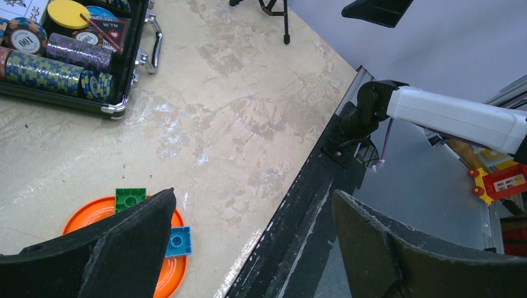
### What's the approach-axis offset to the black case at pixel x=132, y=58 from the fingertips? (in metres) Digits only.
0.272

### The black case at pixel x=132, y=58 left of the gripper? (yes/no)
yes

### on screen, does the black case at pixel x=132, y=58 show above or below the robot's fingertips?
above

